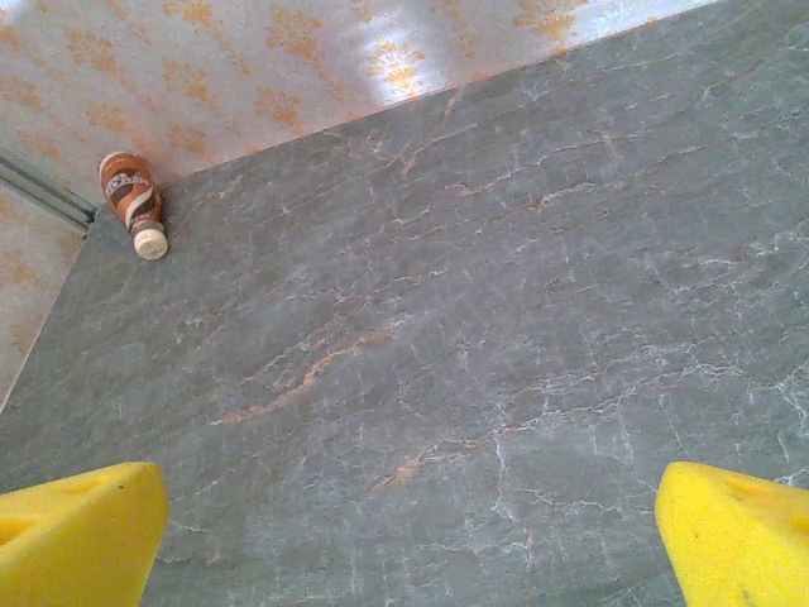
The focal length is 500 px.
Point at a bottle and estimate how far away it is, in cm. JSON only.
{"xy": [124, 176], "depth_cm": 58.0}
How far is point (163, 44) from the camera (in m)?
0.47
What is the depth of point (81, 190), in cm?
71.6
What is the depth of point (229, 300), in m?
0.47
